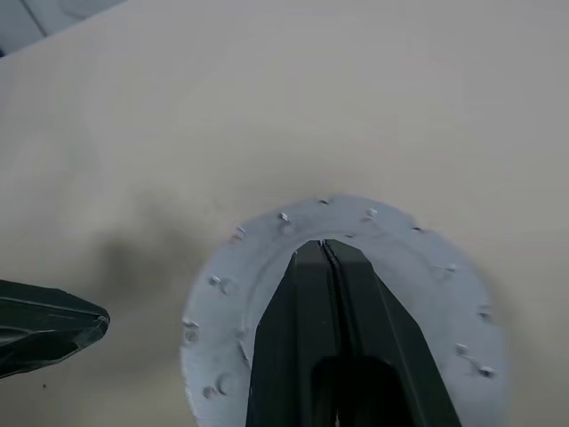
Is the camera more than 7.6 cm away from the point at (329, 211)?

yes

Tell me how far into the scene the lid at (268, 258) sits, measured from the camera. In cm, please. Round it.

11 cm

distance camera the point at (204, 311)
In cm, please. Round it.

10 cm

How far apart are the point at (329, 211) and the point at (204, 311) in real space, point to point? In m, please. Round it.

0.05 m

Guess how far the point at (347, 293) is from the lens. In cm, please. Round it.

7 cm

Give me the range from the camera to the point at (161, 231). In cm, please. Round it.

19 cm

